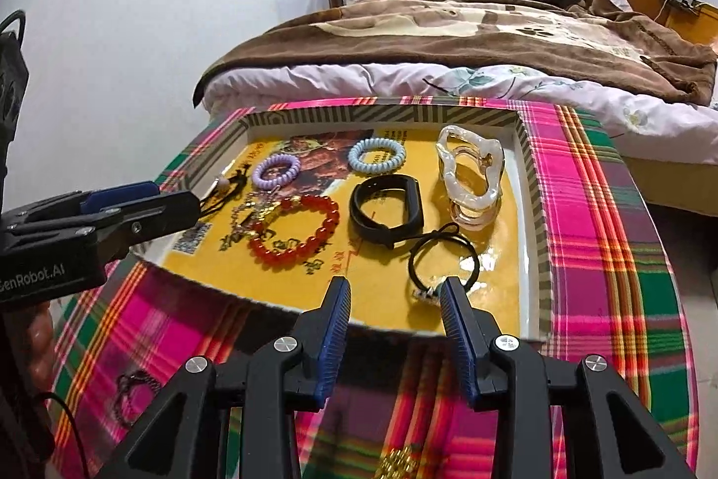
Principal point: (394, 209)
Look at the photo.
Estimate where the black wristband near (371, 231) is relative to the camera in 3D, returning x, y, z in centimeters with axes x forward, y left, z up.
20.4, 1.4, -1.5
